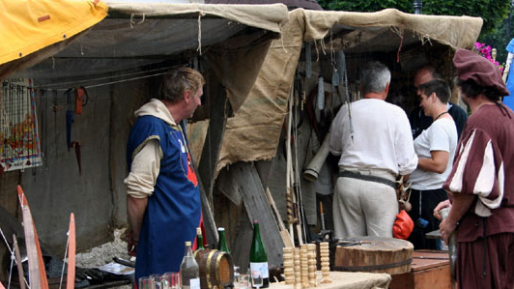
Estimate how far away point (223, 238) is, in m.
4.38
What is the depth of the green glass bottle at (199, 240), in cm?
432.4
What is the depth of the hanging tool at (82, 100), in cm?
570.3
